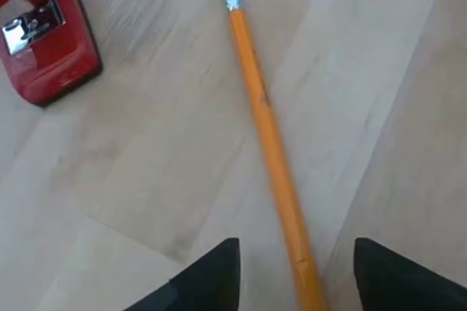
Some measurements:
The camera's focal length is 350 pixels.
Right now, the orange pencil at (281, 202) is 19 mm from the gripper tips.
